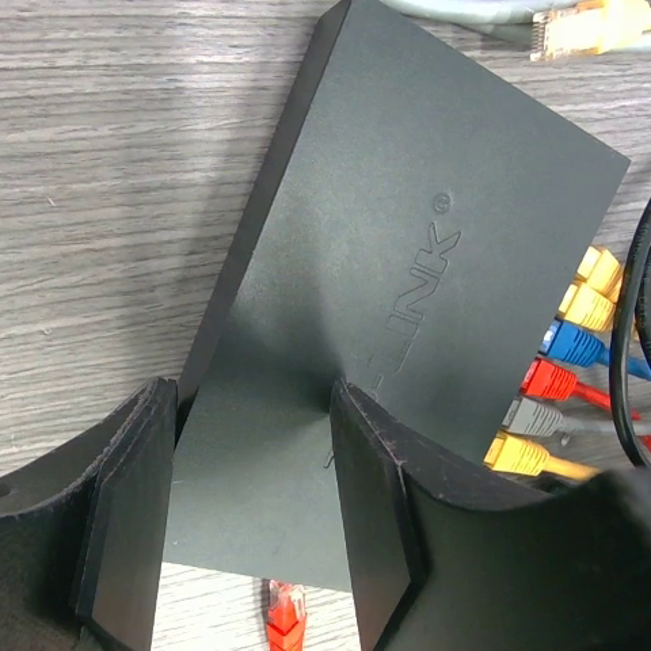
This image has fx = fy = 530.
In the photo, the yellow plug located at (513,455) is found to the right of the gripper.
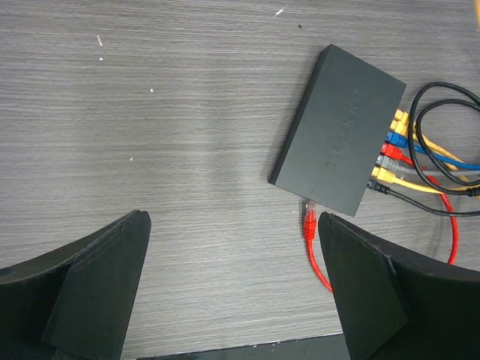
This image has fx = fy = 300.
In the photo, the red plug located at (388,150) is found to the right of the gripper.
